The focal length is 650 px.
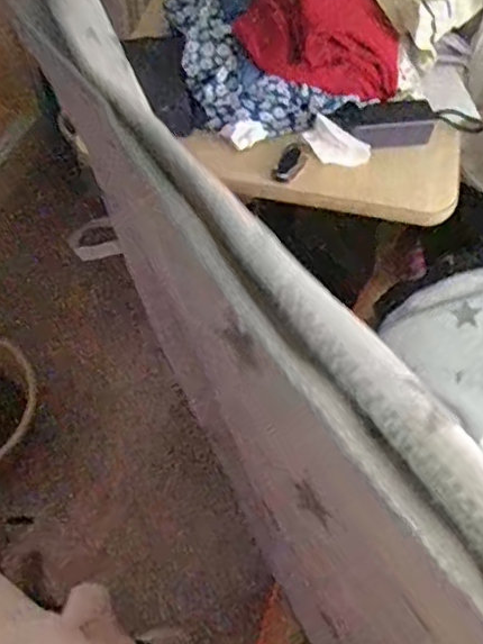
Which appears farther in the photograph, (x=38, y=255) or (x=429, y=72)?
(x=429, y=72)

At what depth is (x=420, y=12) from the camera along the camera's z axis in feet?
3.171

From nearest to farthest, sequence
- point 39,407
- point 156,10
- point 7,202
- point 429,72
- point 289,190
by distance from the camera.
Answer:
point 7,202
point 39,407
point 289,190
point 429,72
point 156,10

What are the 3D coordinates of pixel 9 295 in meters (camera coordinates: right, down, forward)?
(-0.186, -0.022, 0.512)

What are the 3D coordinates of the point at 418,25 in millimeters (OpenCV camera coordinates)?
(268, -452, 971)

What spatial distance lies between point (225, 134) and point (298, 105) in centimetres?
12.6

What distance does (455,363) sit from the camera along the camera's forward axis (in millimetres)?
896

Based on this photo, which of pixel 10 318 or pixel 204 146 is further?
pixel 204 146

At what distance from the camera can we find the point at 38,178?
48.0 centimetres

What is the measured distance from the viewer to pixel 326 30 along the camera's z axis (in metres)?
0.967

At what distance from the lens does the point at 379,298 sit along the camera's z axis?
1195mm

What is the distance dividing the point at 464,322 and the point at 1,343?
0.634 metres

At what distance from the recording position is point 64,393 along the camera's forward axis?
0.586 metres

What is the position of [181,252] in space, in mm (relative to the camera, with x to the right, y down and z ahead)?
(-54, -62, 567)

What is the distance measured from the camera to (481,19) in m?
1.063

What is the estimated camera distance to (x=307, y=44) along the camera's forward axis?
959 mm

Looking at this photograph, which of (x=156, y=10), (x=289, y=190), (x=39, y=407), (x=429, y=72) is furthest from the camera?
(x=156, y=10)

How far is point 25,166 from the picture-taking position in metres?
0.466

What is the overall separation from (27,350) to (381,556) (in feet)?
1.307

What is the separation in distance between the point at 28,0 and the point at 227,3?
0.635m

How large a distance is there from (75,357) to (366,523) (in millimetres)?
335

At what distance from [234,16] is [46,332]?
66.8cm

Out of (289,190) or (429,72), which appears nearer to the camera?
(289,190)
